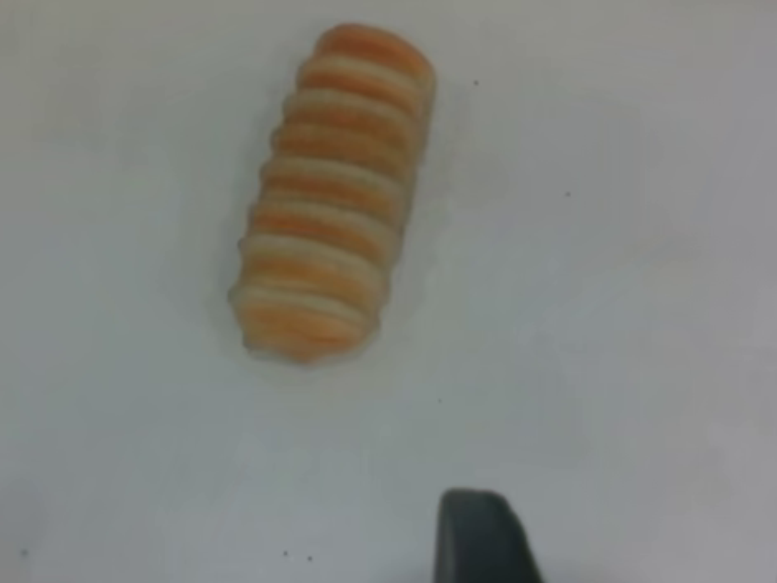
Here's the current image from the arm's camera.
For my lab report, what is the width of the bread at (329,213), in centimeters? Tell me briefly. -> In reality, the bread at (329,213) is 6.2 cm wide.
